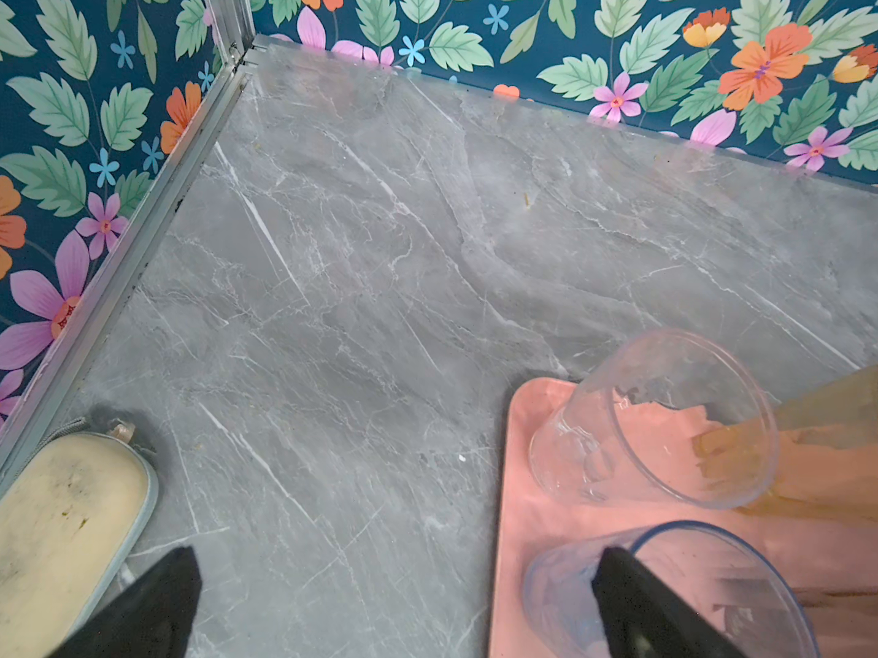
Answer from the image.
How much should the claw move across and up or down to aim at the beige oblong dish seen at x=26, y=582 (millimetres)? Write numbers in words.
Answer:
Left: two hundred six millimetres; down: one hundred twenty-six millimetres.
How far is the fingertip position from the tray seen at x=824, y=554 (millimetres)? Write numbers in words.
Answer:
Four hundred millimetres.
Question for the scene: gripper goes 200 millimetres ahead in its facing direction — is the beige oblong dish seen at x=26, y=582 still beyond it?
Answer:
No.
